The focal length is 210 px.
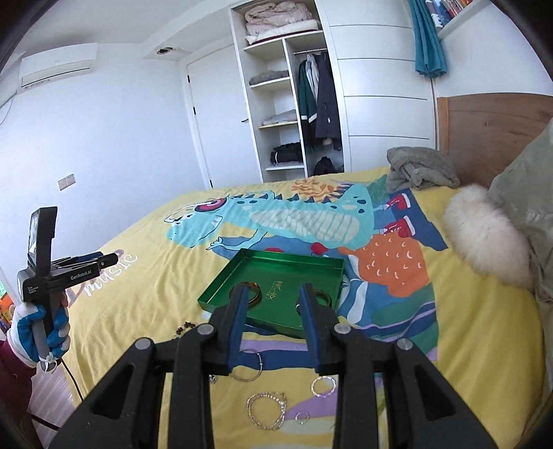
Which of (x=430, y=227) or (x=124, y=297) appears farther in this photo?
(x=124, y=297)

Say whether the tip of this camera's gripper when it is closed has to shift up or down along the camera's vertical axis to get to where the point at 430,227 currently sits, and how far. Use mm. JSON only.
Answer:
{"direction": "up", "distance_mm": 48}

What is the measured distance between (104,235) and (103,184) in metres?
0.462

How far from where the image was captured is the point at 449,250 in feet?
1.086

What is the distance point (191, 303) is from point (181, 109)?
260.7 cm

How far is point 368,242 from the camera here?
570mm

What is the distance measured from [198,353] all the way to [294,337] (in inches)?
13.92

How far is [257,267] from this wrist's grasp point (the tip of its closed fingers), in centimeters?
45.9

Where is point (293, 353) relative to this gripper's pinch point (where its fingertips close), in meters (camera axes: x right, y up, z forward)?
(0.035, -0.184, 0.212)

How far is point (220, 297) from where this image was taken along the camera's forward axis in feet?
1.639

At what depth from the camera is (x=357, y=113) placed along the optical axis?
1244 mm

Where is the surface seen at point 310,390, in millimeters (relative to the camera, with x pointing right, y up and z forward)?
(60, -255, 270)

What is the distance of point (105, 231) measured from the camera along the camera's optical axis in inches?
58.98

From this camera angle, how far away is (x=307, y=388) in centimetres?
27.4

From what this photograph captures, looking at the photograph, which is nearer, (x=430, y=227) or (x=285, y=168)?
(x=430, y=227)

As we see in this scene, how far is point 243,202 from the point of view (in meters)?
1.047

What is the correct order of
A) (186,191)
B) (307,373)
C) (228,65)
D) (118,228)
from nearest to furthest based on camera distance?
(307,373), (118,228), (228,65), (186,191)

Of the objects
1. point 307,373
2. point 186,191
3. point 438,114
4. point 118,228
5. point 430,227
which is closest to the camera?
point 307,373

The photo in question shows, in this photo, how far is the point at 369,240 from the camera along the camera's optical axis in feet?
1.901

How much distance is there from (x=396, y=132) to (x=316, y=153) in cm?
76.0

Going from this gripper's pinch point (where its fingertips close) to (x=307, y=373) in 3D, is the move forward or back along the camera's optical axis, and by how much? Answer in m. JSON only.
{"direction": "forward", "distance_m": 0.171}

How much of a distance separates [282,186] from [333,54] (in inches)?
42.29

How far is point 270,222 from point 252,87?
1.363 meters

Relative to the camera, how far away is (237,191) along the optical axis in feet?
4.203

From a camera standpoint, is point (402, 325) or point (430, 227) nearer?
point (402, 325)

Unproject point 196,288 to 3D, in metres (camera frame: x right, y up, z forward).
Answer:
(-0.211, -0.154, 0.540)

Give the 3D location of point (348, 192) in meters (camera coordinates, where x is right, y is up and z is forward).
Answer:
(0.348, 0.183, 0.930)
